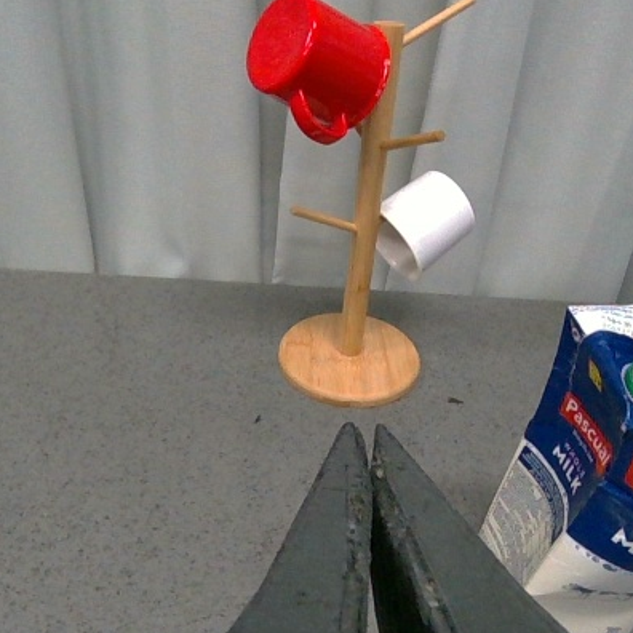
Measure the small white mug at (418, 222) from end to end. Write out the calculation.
Physical span ≈ 8.9 cm
Endpoints: (383, 256), (457, 187)
Span in the image = √((457 − 383)² + (256 − 187)²) = 101 px
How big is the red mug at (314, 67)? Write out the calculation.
Physical span ≈ 9.2 cm
Endpoints: (252, 37), (378, 99)
Span in the image = √((378 − 252)² + (99 − 37)²) = 140 px
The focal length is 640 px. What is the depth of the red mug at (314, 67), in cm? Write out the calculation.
Distance from the camera = focal length × physical span / span in the image = 640 × 9.2 / 140 = 42.1 cm
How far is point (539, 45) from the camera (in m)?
0.579
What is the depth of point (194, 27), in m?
0.568
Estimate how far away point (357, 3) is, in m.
0.556
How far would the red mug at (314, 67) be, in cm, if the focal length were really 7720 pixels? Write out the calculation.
Distance from the camera = focal length × physical span / span in the image = 7720 × 9.2 / 140 = 507.3 cm
